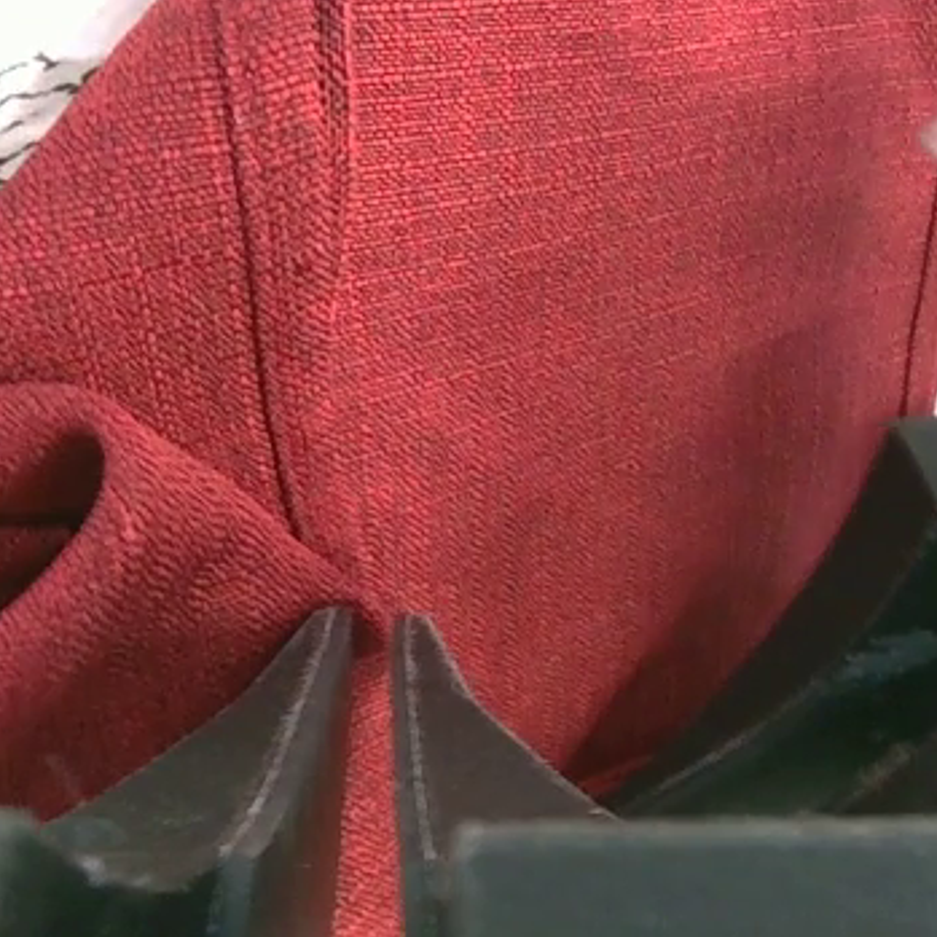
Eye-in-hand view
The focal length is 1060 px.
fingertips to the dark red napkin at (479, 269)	56 mm.
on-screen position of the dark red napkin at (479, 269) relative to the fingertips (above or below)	Above.
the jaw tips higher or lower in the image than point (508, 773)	Higher.
